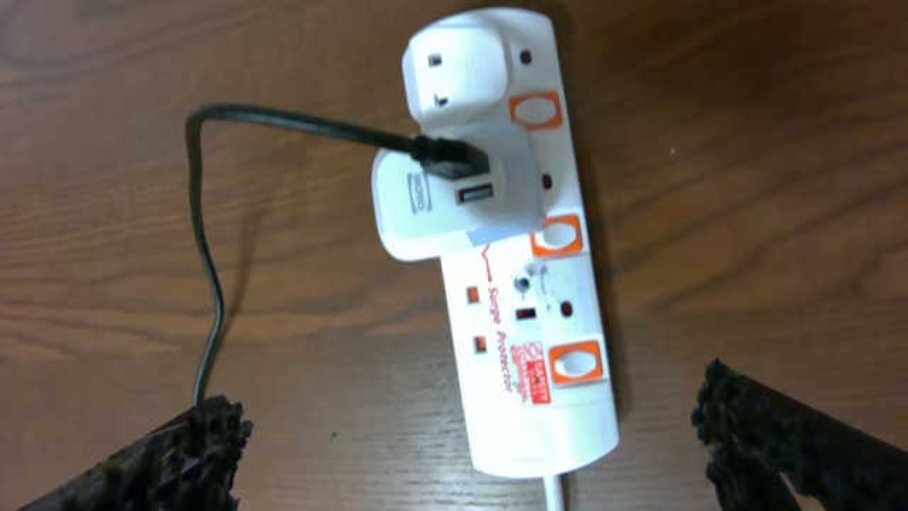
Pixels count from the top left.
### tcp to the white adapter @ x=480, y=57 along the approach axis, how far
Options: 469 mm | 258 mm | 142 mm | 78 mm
142 mm

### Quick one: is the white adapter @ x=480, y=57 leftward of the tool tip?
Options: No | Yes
No

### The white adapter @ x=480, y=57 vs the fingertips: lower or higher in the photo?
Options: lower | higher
higher

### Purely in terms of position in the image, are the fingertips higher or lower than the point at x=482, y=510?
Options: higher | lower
higher

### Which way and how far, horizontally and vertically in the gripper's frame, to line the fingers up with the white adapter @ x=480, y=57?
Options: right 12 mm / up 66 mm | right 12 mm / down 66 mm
right 12 mm / up 66 mm

